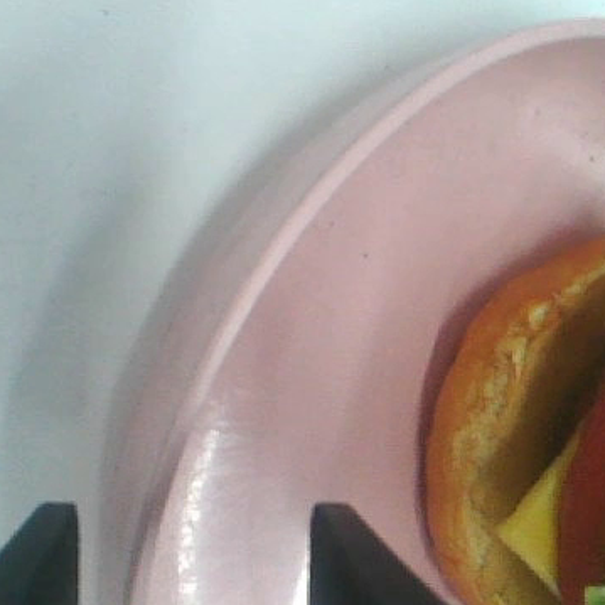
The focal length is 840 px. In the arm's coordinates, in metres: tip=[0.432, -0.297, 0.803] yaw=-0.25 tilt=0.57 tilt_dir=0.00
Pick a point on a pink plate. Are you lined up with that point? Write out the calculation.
Pink plate: pixel (332, 309)
Going straight down, the gripper lands at: (87, 480)
Offset right in the image: about 0.052 m
Offset up in the image: about 0.028 m
Image right, in the arm's axes = (cos(yaw), sin(yaw)) = (cos(-0.25), sin(-0.25)) = (0.969, -0.247)
Image up, in the arm's axes = (-sin(yaw), cos(yaw)) = (0.247, 0.969)
Move = offset right * image right + offset up * image up = 0.052 * (0.969, -0.247) + 0.028 * (0.247, 0.969) = (0.057, 0.014) m
Goal = tip + move = (0.432, -0.297) + (0.057, 0.014) = (0.489, -0.283) m
Distance to move = sqrt(0.057^2 + 0.014^2) = 0.059 m
Lined up (within 0.02 m)? 0.059 >= 0.02, so no
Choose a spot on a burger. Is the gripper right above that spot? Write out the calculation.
Burger: pixel (602, 530)
Going straight down, the gripper lands at: (87, 480)
Offset right in the image: about 0.075 m
Offset up in the image: about -0.007 m
Image right, in the arm's axes = (cos(yaw), sin(yaw)) = (cos(-0.25), sin(-0.25)) = (0.969, -0.247)
Image up, in the arm's axes = (-sin(yaw), cos(yaw)) = (0.247, 0.969)
Move = offset right * image right + offset up * image up = 0.075 * (0.969, -0.247) + (-0.007) * (0.247, 0.969) = (0.071, -0.025) m
Goal = tip + move = (0.432, -0.297) + (0.071, -0.025) = (0.503, -0.322) m
Distance to move = sqrt(0.071^2 + (-0.025)^2) = 0.075 m
Lined up (within 0.02 m)? 0.075 >= 0.02, so no
